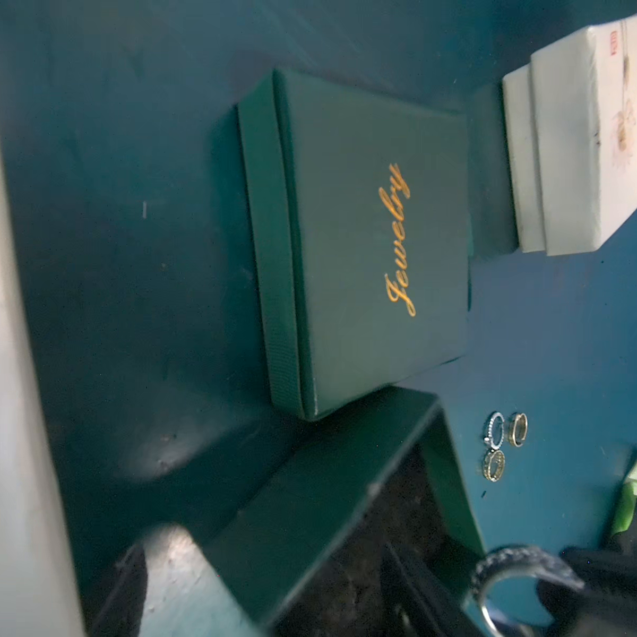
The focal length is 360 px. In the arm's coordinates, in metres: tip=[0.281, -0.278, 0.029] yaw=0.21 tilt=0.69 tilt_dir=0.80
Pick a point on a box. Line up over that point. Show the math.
Box: at (353, 157)
Going straight down, the gripper lands at: (260, 531)
Error right in the image ≈ 0.024 m
Error up in the image ≈ 0.093 m
Image right, in the arm's axes = (cos(yaw), sin(yaw)) = (cos(0.21), sin(0.21)) = (0.978, 0.208)
Image up, in the arm's axes = (-sin(yaw), cos(yaw)) = (-0.208, 0.978)
Move = error right * image right + error up * image up = 0.024 * (0.978, 0.208) + 0.093 * (-0.208, 0.978) = (0.004, 0.096) m
Goal = tip + move = (0.281, -0.278) + (0.004, 0.096) = (0.285, -0.182) m
Distance to move = sqrt(0.004^2 + 0.096^2) = 0.096 m
Lined up already (within 0.02 m)? 0.096 >= 0.02, so no
